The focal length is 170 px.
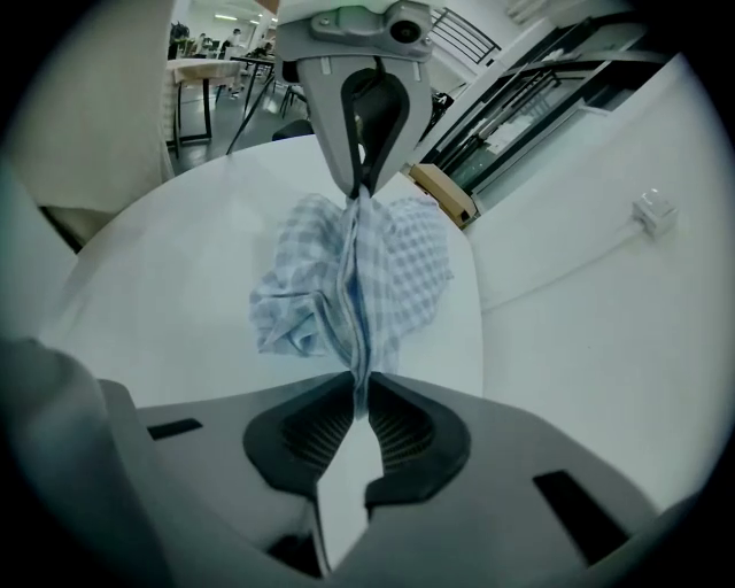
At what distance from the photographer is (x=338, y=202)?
0.274m

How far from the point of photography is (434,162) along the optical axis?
216.1 cm

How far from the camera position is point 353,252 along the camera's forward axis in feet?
0.401

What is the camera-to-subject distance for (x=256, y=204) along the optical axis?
0.192 m

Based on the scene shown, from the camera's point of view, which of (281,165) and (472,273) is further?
(472,273)

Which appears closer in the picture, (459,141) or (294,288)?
(294,288)

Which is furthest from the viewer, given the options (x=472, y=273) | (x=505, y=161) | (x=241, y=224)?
(x=505, y=161)

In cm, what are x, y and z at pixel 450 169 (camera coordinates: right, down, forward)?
(104.3, -144.1, 170.6)

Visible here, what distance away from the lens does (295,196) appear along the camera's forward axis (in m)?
0.232

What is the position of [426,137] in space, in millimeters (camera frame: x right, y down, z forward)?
(1185, -2871, 2535)

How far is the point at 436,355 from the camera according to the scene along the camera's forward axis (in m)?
0.246

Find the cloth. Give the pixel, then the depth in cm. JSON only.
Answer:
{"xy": [358, 386], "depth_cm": 10.4}

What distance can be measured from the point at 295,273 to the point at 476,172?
1.789 m

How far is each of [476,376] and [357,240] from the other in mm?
342

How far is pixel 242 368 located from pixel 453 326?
12.75 inches

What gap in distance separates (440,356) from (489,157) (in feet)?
5.820

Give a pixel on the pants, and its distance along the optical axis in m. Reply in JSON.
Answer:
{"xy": [369, 270], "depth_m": 0.121}

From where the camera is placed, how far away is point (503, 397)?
10.33 inches

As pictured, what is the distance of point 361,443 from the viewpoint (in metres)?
0.139
